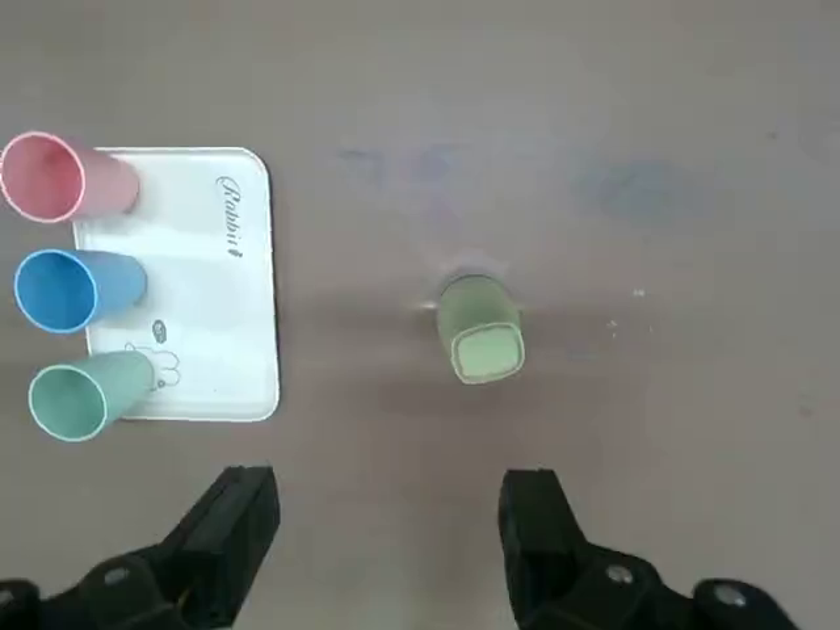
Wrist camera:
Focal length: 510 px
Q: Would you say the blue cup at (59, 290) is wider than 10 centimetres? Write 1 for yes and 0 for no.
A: 0
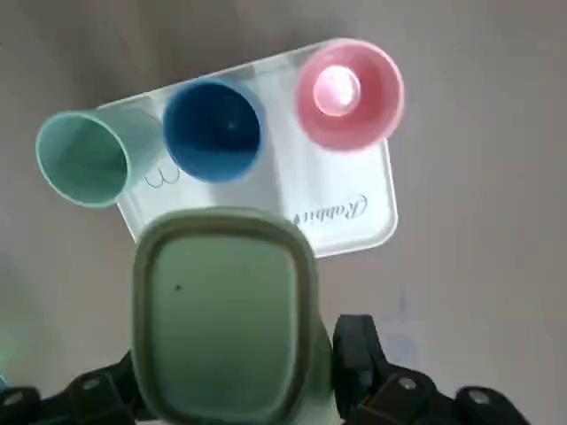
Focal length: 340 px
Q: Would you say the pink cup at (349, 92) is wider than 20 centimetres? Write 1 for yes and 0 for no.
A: 0
